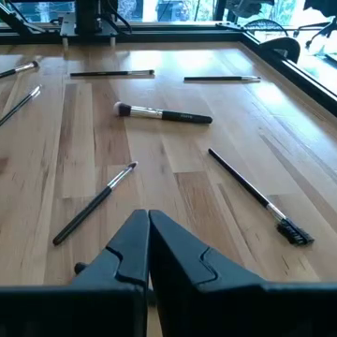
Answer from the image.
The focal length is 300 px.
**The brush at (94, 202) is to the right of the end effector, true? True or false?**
False.

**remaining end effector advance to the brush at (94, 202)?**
17.5 cm.

